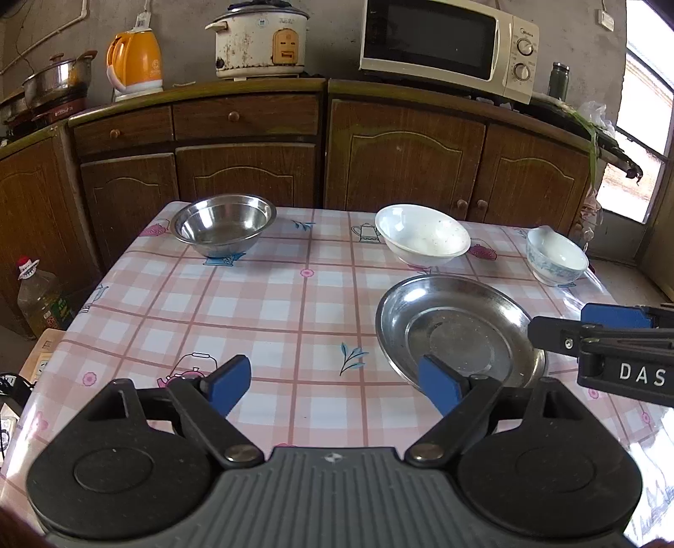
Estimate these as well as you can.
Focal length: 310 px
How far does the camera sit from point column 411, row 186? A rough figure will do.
725mm.
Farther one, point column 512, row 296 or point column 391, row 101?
Point column 391, row 101.
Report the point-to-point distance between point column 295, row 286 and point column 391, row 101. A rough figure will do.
485mm.
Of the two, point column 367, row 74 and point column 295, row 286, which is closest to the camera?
Point column 295, row 286.
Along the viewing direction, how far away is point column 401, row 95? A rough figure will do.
588mm.
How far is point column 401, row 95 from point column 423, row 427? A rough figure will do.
642mm.
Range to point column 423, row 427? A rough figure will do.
270mm.
